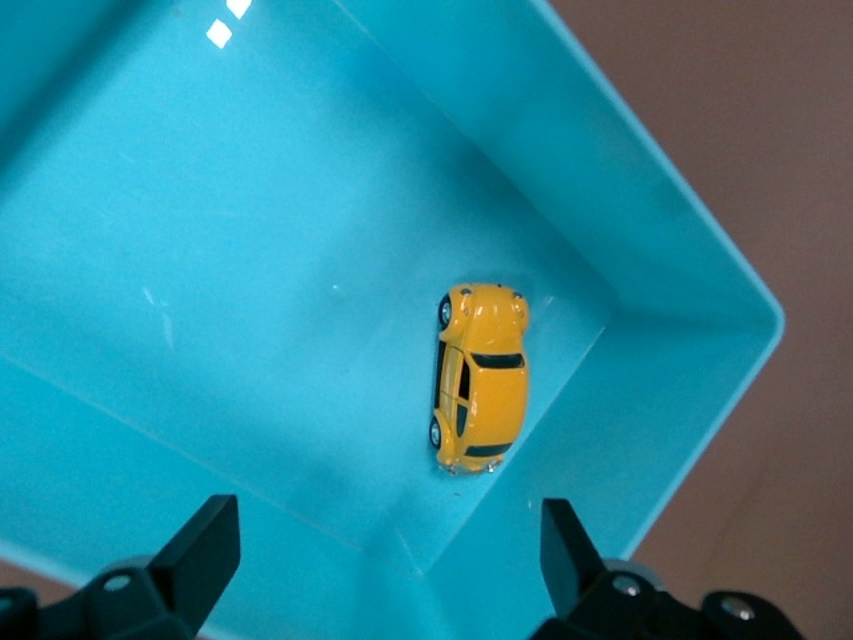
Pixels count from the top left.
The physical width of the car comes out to 50 millimetres.
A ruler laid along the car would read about 107 millimetres.
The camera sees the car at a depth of 264 millimetres.
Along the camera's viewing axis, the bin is 240 millimetres out.
